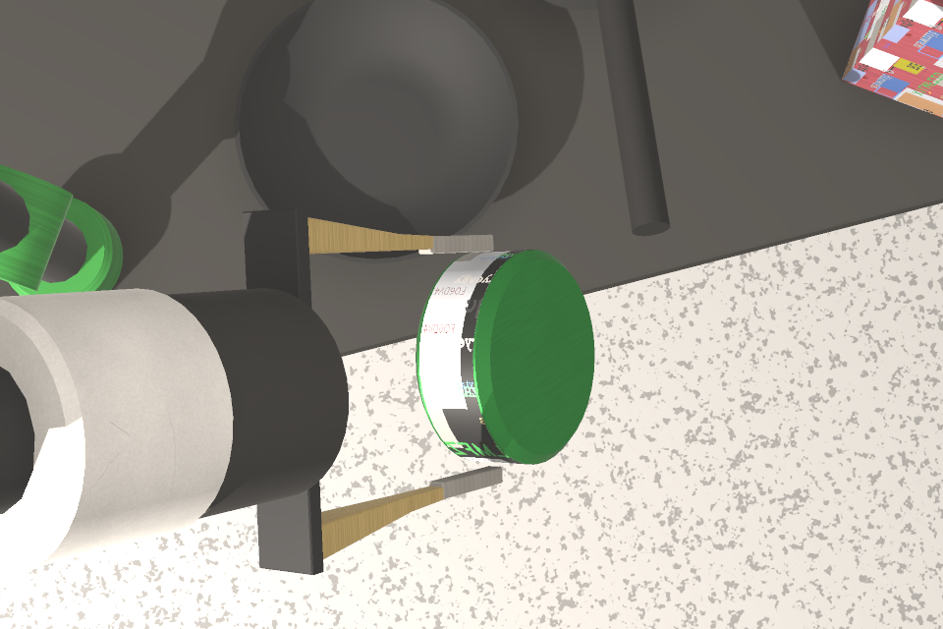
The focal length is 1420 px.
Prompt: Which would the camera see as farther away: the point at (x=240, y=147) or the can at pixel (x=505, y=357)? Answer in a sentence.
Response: Comparing the can at pixel (x=505, y=357) and the point at (x=240, y=147), the more distant object is the point at (x=240, y=147).

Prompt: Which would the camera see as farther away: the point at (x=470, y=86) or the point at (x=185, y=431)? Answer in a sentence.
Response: Comparing the point at (x=185, y=431) and the point at (x=470, y=86), the more distant object is the point at (x=470, y=86).

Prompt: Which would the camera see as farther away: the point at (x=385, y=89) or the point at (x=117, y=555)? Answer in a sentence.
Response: Comparing the point at (x=117, y=555) and the point at (x=385, y=89), the more distant object is the point at (x=117, y=555).

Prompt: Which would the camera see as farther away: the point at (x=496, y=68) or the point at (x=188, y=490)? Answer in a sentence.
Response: Comparing the point at (x=188, y=490) and the point at (x=496, y=68), the more distant object is the point at (x=496, y=68).

